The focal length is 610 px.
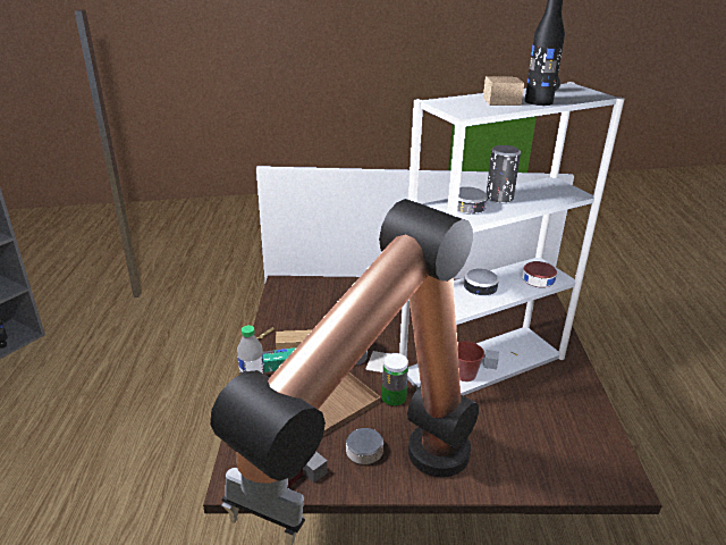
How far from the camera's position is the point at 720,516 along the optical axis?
7.355 ft

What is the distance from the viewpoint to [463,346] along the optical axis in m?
1.615

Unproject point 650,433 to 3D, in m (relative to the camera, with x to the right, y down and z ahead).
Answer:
(1.254, 0.700, 2.608)

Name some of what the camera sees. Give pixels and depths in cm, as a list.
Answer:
- box (503, 91): 123.8 cm
- can (481, 282): 149.6 cm
- jar (395, 379): 147.6 cm
- cube (315, 468): 130.3 cm

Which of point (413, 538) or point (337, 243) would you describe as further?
point (413, 538)

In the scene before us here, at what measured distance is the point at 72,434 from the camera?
2.581 meters

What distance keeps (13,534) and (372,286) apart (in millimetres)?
1971

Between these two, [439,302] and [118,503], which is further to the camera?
[118,503]

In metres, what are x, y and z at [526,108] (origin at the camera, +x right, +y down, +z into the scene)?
(0.337, -0.337, 1.239)

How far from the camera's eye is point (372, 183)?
1.896 metres

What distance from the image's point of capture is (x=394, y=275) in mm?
931

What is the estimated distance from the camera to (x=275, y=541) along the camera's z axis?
2150 mm

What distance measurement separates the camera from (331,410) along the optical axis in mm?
1506

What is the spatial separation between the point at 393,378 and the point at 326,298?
0.541 metres

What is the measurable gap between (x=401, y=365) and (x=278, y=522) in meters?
0.624

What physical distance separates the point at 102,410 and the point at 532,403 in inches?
77.57

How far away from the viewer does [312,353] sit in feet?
2.824

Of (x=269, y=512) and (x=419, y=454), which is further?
(x=419, y=454)
